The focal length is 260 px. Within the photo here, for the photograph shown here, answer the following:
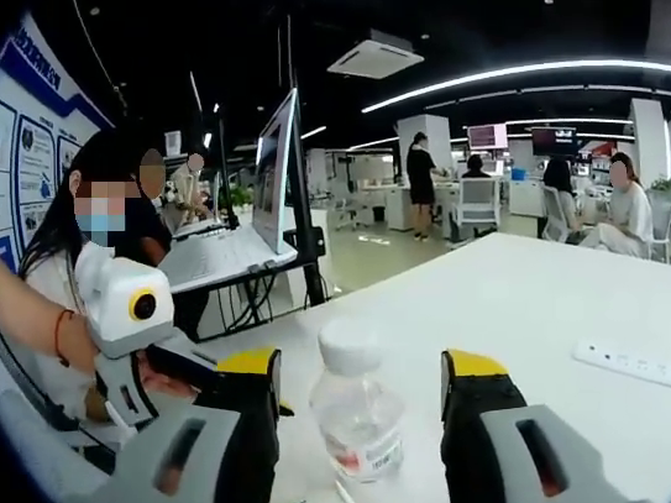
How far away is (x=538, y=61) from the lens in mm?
2004

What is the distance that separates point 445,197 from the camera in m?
3.210

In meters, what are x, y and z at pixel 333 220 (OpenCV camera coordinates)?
(-0.049, -0.591, 4.979)

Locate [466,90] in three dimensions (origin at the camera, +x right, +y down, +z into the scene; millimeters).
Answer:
(2562, -3214, 3992)

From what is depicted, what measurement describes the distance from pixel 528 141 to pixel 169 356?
234.40 inches

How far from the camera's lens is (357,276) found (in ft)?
8.799

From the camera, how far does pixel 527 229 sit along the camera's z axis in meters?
3.319

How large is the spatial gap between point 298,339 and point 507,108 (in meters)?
5.983

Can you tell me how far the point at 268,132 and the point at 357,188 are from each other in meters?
4.800

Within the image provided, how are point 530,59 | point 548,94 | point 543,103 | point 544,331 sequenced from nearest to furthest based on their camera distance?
point 544,331 < point 530,59 < point 548,94 < point 543,103

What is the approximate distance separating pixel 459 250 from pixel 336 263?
8.012 feet

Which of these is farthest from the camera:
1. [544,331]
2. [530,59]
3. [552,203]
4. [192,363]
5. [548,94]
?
[548,94]

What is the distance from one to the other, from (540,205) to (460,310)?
494.3cm

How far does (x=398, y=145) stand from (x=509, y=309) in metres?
5.628

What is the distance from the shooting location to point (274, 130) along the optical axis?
418mm

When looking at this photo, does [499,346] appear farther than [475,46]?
No

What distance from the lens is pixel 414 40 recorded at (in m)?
2.301

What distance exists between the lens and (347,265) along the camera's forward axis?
10.065 ft

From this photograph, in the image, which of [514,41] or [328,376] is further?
[514,41]

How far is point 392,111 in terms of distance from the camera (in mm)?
5118

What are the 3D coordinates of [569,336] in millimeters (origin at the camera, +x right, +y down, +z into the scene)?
(361, 143, 269)

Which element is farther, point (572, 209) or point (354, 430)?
point (572, 209)

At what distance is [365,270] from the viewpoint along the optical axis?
2832mm
